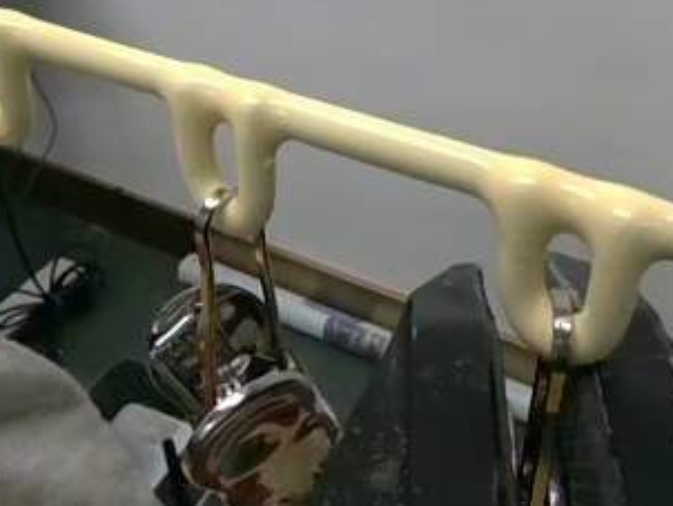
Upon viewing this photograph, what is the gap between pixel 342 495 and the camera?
0.067 meters

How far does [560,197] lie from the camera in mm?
77

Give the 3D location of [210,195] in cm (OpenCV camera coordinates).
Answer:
(-1.5, -0.7, 10.9)

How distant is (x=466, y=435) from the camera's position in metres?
0.068

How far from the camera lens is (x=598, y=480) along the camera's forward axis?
0.069 metres

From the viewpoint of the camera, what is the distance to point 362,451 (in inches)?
2.75

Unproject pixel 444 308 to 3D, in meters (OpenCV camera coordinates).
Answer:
(0.011, 0.005, 0.084)

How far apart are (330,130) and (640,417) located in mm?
43

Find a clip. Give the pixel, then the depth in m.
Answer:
(553, 333), 0.079 m

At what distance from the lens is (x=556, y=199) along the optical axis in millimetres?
77

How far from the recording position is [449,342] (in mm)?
79

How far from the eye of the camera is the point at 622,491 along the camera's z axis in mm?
64
